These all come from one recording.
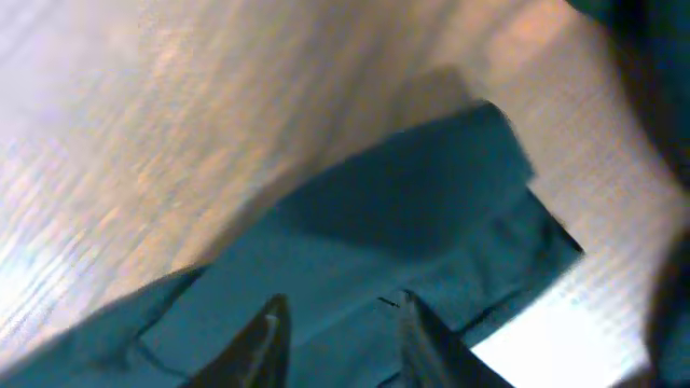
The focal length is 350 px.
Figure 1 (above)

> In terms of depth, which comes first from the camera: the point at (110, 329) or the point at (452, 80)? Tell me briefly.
The point at (452, 80).
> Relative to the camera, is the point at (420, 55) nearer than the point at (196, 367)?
Yes
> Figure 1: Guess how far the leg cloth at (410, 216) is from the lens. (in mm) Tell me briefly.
It's about 149 mm away.
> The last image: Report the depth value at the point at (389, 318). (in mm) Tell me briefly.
Roughly 159 mm from the viewpoint.
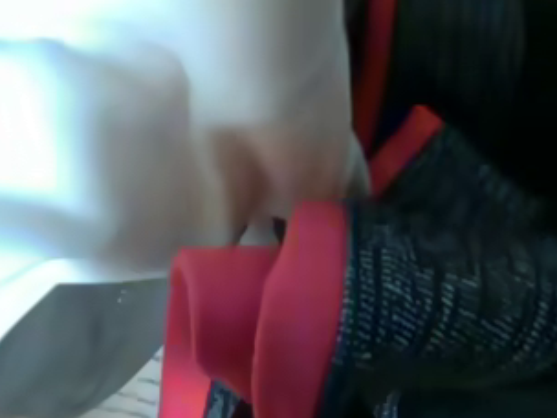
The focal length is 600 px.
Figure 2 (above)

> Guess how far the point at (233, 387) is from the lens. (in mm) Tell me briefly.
Estimated at 90 mm.
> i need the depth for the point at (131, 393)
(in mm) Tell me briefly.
Roughly 208 mm from the viewpoint.
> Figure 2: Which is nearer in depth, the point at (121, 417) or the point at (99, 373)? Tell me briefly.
The point at (99, 373), by the look of it.
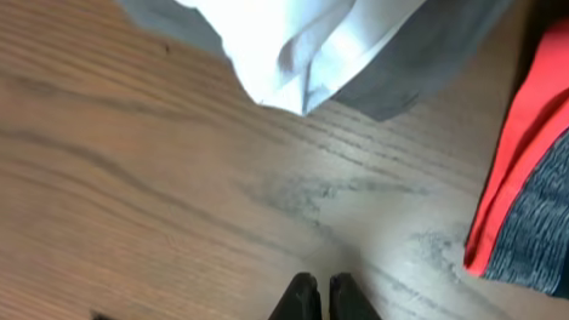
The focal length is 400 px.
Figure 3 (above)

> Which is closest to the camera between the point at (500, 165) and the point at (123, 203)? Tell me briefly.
That would be the point at (500, 165).
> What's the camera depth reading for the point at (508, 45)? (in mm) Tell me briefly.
The camera is 184 mm from the point at (508, 45).
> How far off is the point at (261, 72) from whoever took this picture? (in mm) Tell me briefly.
Maybe 123 mm.
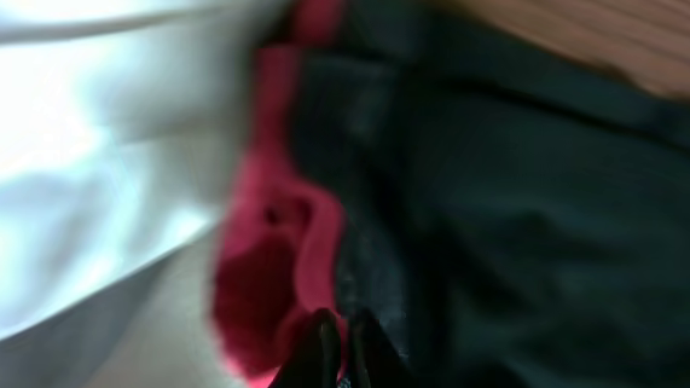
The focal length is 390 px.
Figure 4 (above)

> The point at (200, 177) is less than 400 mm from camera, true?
Yes
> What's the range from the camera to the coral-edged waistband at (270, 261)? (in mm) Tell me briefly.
Close to 175 mm.
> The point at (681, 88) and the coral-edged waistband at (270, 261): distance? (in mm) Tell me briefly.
Looks like 228 mm.
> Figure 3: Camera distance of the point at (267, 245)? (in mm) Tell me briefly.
Estimated at 271 mm.
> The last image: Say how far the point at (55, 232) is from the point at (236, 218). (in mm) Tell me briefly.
Around 77 mm.
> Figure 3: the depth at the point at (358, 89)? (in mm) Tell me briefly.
Estimated at 173 mm.
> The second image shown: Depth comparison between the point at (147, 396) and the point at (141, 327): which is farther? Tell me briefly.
The more distant is the point at (147, 396).
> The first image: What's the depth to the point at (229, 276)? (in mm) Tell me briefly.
Its depth is about 172 mm.
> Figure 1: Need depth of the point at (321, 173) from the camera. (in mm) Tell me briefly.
Its depth is about 159 mm.
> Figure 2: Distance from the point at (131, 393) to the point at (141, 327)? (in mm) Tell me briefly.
Around 52 mm.
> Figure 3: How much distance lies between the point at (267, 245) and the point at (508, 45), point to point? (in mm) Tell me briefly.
I'd say 189 mm.
